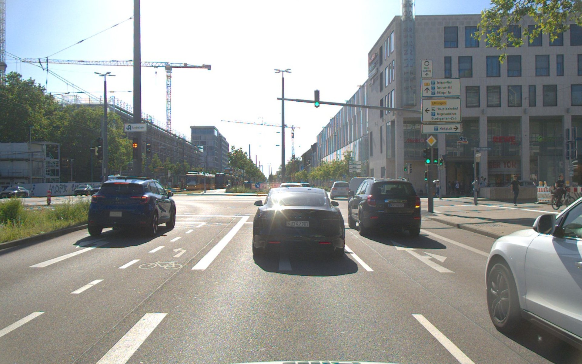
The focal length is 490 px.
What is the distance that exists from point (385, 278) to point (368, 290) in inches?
36.6

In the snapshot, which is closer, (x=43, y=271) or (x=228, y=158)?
(x=43, y=271)

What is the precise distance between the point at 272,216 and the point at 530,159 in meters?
64.0

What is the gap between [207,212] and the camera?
78.7 feet

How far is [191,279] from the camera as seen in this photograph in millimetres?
7874

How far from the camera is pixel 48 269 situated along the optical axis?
27.8ft

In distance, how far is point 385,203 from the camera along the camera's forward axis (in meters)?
14.1

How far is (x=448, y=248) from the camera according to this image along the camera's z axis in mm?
12211

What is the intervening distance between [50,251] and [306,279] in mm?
6269

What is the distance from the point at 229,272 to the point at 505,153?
6186 cm

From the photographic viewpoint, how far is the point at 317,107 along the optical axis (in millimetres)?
25584

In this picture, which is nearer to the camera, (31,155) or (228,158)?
(228,158)

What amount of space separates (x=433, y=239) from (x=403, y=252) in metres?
3.14

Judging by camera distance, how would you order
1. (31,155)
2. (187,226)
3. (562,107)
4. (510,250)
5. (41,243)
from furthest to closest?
(31,155)
(562,107)
(187,226)
(41,243)
(510,250)

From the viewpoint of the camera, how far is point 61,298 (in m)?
6.49

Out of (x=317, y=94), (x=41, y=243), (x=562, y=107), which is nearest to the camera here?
(x=41, y=243)

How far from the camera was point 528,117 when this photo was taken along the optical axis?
60.0m

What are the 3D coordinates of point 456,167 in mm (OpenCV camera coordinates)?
(23101, -1609, 70343)

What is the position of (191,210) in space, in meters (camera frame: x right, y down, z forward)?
(-5.31, 1.53, 24.80)

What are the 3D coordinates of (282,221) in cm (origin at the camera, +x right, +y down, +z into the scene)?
(-26, 80, 955)

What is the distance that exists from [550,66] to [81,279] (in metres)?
64.5

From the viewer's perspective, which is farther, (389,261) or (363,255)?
(363,255)

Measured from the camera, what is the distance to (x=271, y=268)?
892 centimetres
